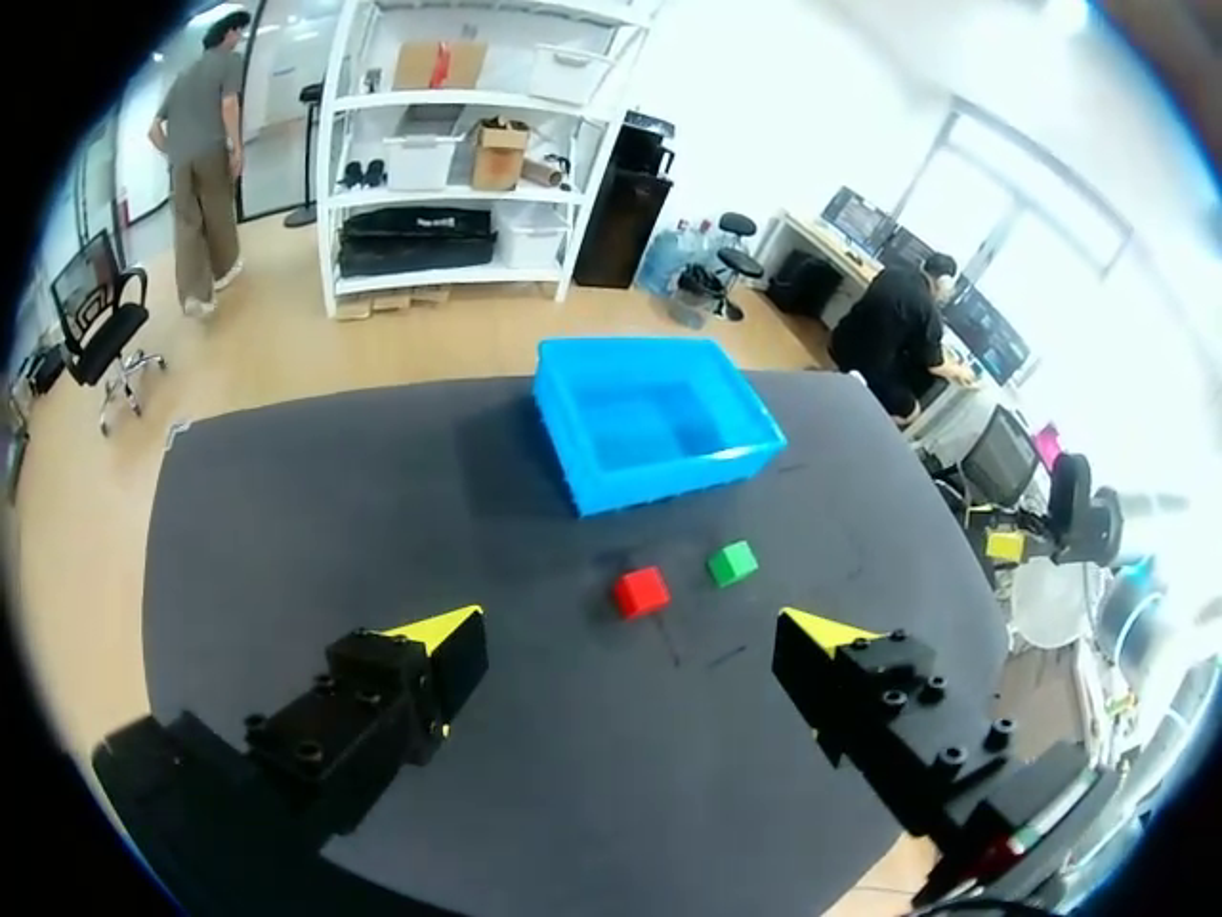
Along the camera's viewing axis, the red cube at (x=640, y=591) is 0.300 metres out.
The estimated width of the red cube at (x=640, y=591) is 0.041 metres.
